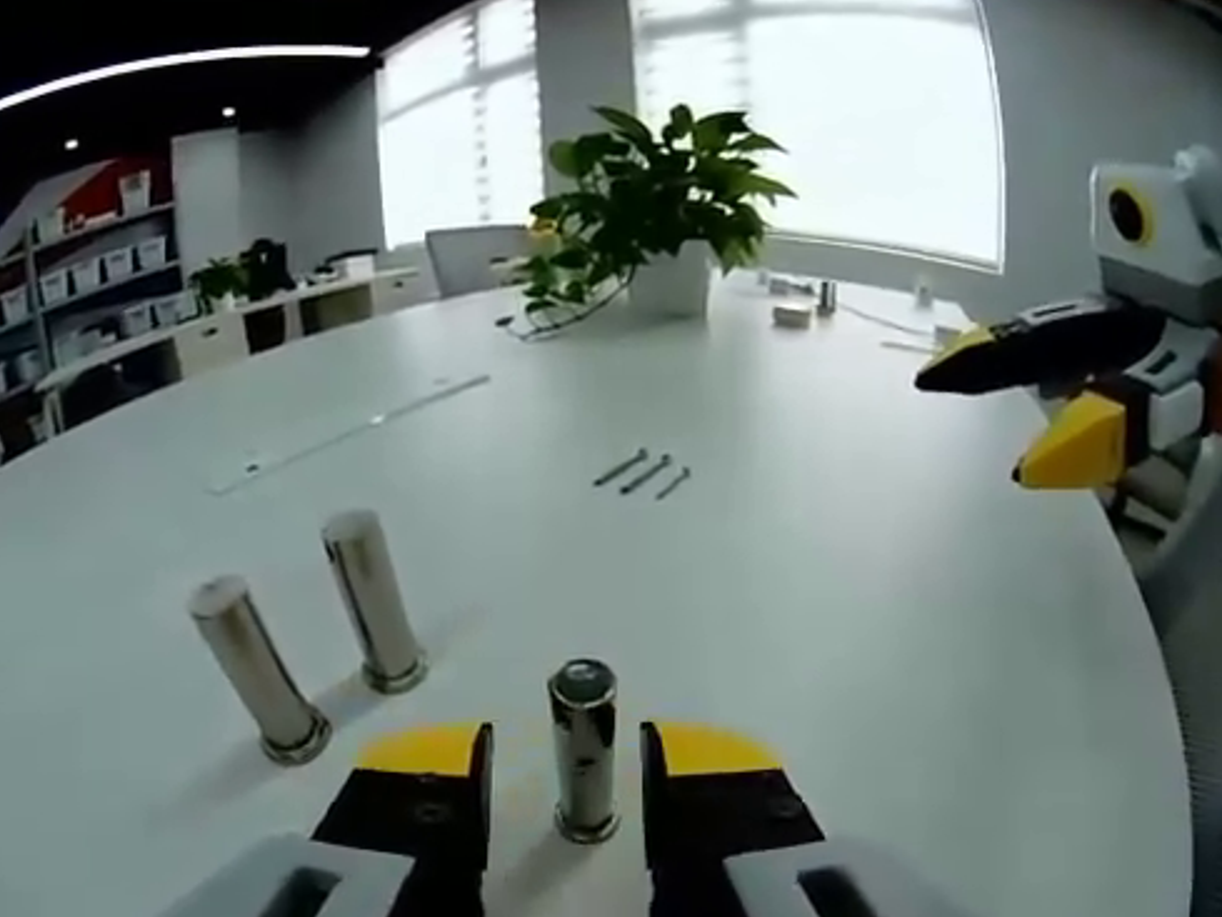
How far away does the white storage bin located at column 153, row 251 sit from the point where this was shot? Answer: 136 inches
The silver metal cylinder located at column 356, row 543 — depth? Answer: 6 inches
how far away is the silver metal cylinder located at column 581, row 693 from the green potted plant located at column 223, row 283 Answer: 138 inches
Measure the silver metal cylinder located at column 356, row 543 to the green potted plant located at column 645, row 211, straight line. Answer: 28 inches
